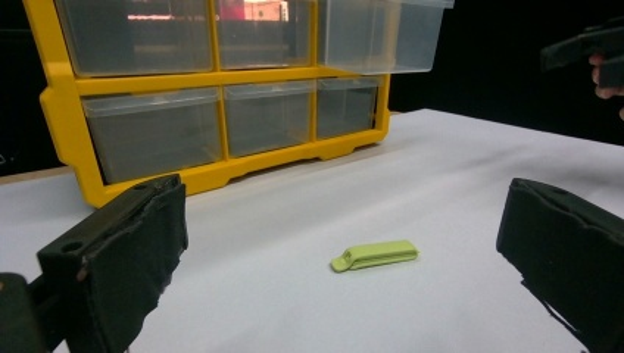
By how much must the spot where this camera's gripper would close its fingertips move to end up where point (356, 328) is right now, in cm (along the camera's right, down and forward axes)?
(1.6, 8.0, 6.8)

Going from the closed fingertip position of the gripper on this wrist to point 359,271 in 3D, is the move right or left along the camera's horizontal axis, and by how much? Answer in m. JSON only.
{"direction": "right", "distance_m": 0.024}

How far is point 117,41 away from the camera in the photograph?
0.859ft

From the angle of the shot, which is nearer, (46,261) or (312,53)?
(46,261)

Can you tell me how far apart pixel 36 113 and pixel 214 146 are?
0.939m

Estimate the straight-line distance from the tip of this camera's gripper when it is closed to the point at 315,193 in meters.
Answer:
0.226

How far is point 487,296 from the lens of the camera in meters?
0.204

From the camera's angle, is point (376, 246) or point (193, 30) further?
point (193, 30)

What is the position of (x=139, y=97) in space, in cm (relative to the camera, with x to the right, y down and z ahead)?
(-15.1, -6.9, 27.9)

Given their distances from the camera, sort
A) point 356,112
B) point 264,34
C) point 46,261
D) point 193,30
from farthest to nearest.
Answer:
point 356,112
point 264,34
point 193,30
point 46,261

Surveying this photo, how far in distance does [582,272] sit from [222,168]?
1.033 feet

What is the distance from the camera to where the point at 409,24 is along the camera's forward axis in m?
0.335

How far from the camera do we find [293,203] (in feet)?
1.037

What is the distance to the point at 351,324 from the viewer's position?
0.183 meters

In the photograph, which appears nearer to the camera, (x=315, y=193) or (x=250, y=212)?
(x=250, y=212)

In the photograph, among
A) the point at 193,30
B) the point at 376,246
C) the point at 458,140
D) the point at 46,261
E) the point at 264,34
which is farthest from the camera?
the point at 458,140

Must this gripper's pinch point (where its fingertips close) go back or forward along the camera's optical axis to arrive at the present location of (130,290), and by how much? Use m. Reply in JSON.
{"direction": "back", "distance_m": 0.044}

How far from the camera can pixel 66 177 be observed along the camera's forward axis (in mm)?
363

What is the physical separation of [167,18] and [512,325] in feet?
1.130

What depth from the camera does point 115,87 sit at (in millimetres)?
266

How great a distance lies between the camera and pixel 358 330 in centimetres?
18.0

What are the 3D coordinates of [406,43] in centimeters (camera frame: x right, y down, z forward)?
(10.5, -14.4, 34.5)

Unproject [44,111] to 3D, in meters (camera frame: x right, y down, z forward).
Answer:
(-0.204, -0.050, 0.243)

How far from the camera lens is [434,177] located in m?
0.381

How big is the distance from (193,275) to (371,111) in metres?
0.345

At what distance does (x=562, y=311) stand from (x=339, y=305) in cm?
13.8

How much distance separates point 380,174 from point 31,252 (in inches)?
13.24
